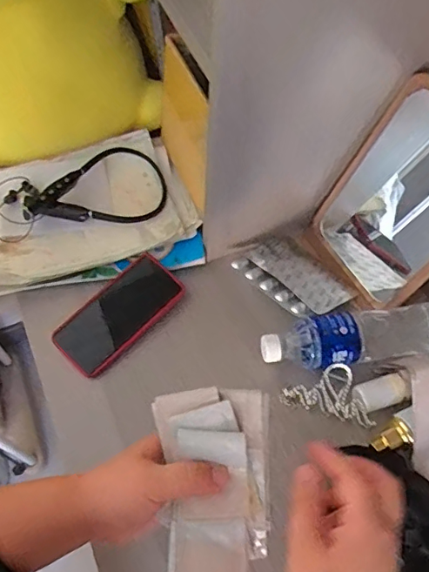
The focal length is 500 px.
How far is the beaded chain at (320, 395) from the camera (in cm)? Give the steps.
Edge pixels: (279, 396), (374, 422)
Actual size ≈ 11.4 cm
Size in the image = √((374 − 279)² + (422 − 396)²) = 98 px
Distance from the camera = focal length × actual size ÷ size in the image = 500 × 11.4 ÷ 98 = 58.2 cm
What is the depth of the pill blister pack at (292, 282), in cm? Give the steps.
Edge pixels: (250, 244), (330, 311)
Actual size ≈ 13.3 cm
Size in the image = √((330 − 250)² + (311 − 244)²) = 104 px
Distance from the camera = focal length × actual size ÷ size in the image = 500 × 13.3 ÷ 104 = 63.9 cm
